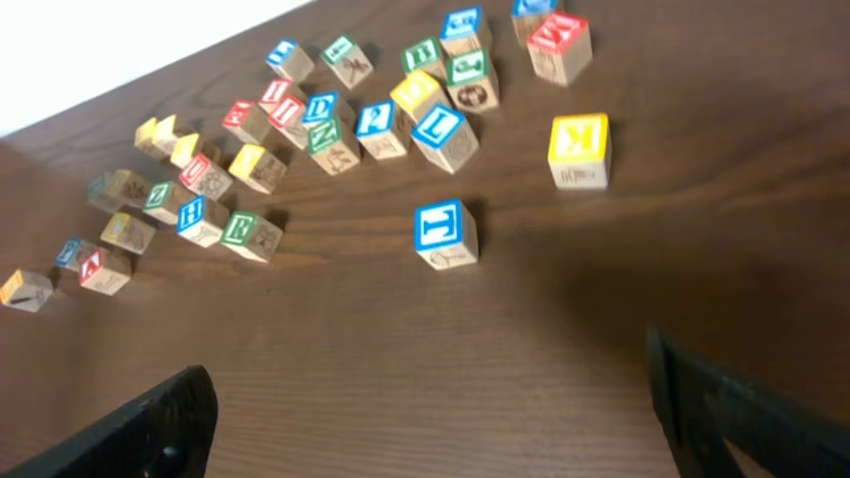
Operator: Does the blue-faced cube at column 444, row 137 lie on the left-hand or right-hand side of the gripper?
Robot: Hmm, right.
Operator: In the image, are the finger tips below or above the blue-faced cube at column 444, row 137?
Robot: In the image, the finger tips are below the blue-faced cube at column 444, row 137.
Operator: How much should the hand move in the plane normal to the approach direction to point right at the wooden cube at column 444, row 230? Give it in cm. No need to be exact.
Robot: Move the gripper 1 centimeter to the right and 3 centimeters down.
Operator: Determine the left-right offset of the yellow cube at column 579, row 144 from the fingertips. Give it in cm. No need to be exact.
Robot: 9 centimeters to the right.
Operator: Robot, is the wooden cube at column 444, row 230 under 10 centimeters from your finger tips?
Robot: No
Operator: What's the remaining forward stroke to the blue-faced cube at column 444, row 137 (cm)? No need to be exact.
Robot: 21 centimeters along the approach axis.
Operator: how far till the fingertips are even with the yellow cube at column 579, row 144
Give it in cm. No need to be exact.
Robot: That'd be 17 centimeters.
